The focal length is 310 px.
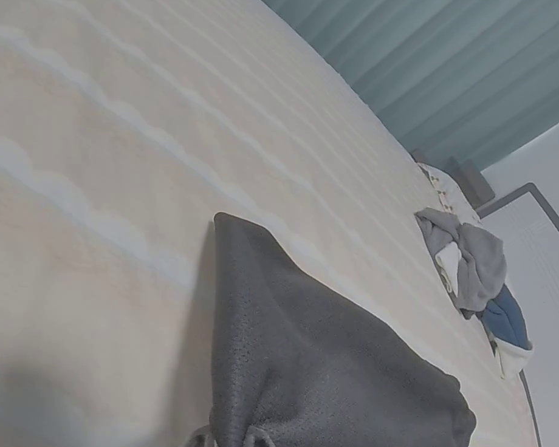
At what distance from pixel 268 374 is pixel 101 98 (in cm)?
16.8

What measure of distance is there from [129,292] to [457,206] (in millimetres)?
1373

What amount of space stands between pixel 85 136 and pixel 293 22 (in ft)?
4.802

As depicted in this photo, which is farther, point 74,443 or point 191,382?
point 191,382

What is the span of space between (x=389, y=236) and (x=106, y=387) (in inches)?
15.59

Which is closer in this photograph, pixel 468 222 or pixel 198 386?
pixel 198 386

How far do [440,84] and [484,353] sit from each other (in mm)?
1332

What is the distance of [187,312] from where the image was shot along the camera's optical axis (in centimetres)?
12.5

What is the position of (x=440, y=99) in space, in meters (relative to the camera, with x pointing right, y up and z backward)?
(0.827, 0.638, -1.524)

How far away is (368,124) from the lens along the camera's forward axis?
3.030 feet

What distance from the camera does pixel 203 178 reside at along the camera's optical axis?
0.610 feet

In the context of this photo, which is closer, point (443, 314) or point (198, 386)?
point (198, 386)

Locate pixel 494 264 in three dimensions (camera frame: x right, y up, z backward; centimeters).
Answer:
(43.5, -6.8, -57.9)

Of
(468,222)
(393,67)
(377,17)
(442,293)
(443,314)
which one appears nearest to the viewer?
(443,314)

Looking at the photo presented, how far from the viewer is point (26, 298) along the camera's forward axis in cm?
7.8

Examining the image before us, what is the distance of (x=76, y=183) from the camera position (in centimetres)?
11.8

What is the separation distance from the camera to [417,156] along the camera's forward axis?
1780 millimetres

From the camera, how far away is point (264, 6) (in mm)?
961

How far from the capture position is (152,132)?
0.572 feet

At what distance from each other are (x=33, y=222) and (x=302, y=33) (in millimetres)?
1530

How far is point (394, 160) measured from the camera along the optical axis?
0.899 metres

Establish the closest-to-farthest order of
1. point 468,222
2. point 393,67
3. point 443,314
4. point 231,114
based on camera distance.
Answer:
point 231,114, point 443,314, point 468,222, point 393,67

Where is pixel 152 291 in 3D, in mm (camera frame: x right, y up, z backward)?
(-51, -27, -118)
